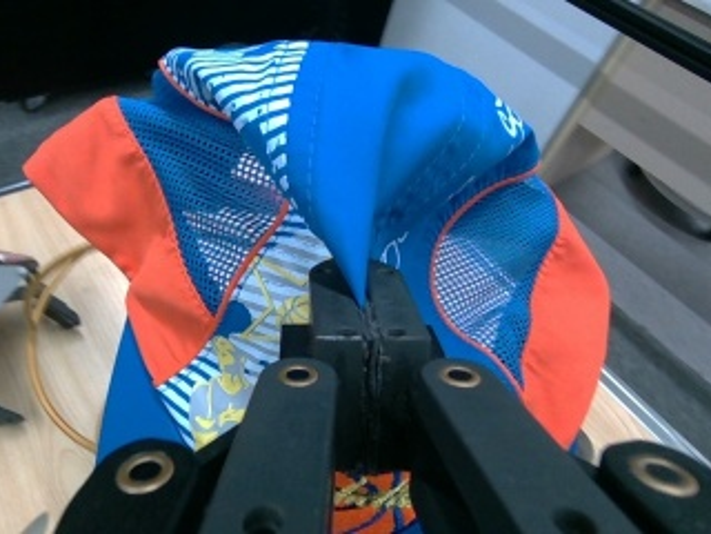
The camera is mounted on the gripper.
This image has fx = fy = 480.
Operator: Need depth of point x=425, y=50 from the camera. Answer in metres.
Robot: 1.630m
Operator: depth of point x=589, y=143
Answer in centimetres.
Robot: 163.4cm
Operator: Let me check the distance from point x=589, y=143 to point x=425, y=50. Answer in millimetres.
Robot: 615mm
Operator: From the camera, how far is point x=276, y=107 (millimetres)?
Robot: 103mm
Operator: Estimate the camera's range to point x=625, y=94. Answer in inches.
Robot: 50.8in
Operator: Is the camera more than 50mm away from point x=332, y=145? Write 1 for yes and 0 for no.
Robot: 1
